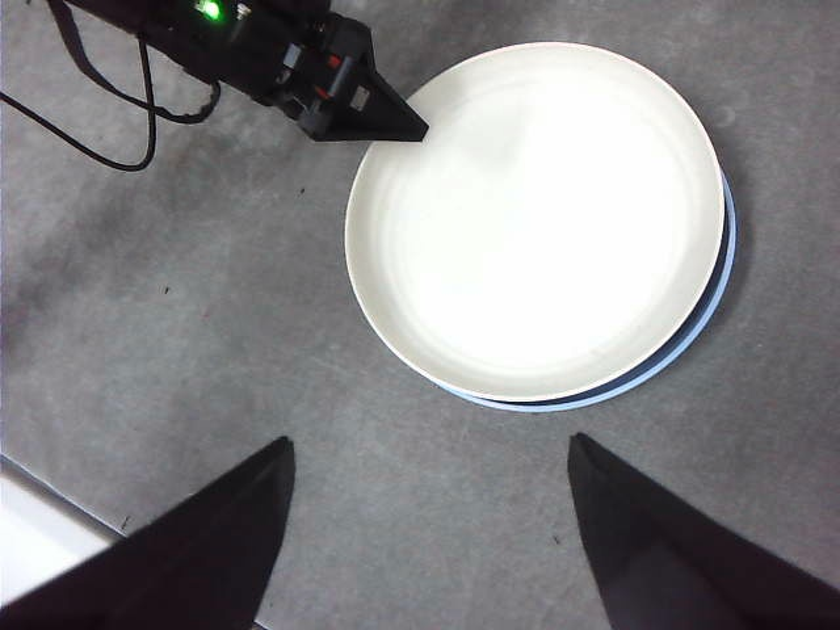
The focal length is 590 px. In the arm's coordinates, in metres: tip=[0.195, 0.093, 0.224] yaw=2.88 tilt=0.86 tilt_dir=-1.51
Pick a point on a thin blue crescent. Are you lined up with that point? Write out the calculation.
Thin blue crescent: pixel (712, 305)
Where the gripper would land, going straight down: (568, 533)
Gap right in the image: about 0.083 m
Gap up in the image: about 0.104 m
Image right, in the arm's axes = (cos(yaw), sin(yaw)) = (cos(2.88), sin(2.88)) = (-0.966, 0.259)
Image up, in the arm's axes = (-sin(yaw), cos(yaw)) = (-0.259, -0.966)
Move = gap right * image right + gap up * image up = 0.083 * (-0.966, 0.259) + 0.104 * (-0.259, -0.966) = (-0.107, -0.079) m
Target = tip + move = (0.195, 0.093) + (-0.107, -0.079) = (0.088, 0.014) m
Length of the move = sqrt((-0.107)^2 + (-0.079)^2) = 0.133 m
Lined up (within 0.02 m)? 0.133 >= 0.02, so no
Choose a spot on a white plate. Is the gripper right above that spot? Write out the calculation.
White plate: pixel (532, 217)
Where the gripper would land, going straight down: (568, 533)
Gap right in the image: about -0.002 m
Gap up in the image: about 0.173 m
Image right, in the arm's axes = (cos(yaw), sin(yaw)) = (cos(2.88), sin(2.88)) = (-0.966, 0.259)
Image up, in the arm's axes = (-sin(yaw), cos(yaw)) = (-0.259, -0.966)
Move = gap right * image right + gap up * image up = -0.002 * (-0.966, 0.259) + 0.173 * (-0.259, -0.966) = (-0.043, -0.168) m
Target = tip + move = (0.195, 0.093) + (-0.043, -0.168) = (0.152, -0.075) m
Length of the move = sqrt((-0.043)^2 + (-0.168)^2) = 0.173 m
Lined up (within 0.02 m)? 0.173 >= 0.02, so no
